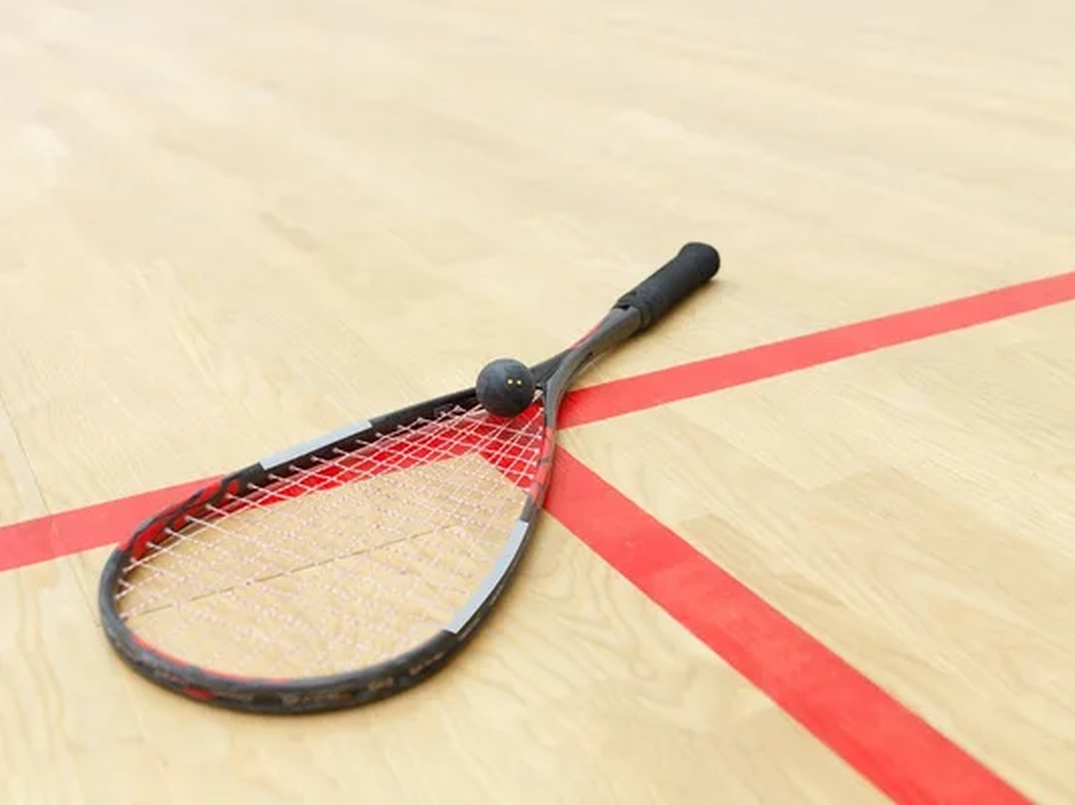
- Let me check the distance from the spot at pixel (303, 400) to the black grip tape located at (672, 283). (in centimeters)
= 36
- what is distance of the black grip tape located at (672, 283) to the camera
(in centimeters)
= 188
- How far off is the spot at pixel (1055, 515) from the spot at pixel (1047, 265) in centimeters?
= 53
- What distance separates the spot at pixel (303, 400) from the camera in centimeters?
= 175
